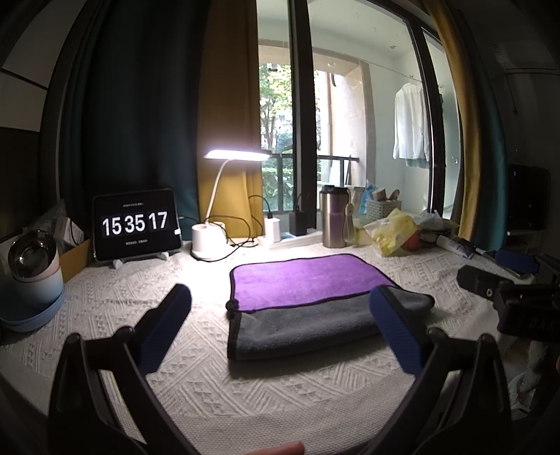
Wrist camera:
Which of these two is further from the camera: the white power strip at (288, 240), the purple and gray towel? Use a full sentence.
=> Looking at the white power strip at (288, 240) and the purple and gray towel, the one further back is the white power strip.
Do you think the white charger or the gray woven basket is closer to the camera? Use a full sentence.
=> Between the gray woven basket and the white charger, the nearer to the camera turns out to be the white charger.
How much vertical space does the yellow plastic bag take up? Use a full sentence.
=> The yellow plastic bag rises 0.096 metres from the table.
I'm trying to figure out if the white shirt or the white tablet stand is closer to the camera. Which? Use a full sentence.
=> In the comparison between the white shirt and the white tablet stand, the closer to the camera is the white tablet stand.
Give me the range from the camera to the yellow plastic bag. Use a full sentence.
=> From the viewpoint of this photo, the yellow plastic bag is 0.482 metres away.
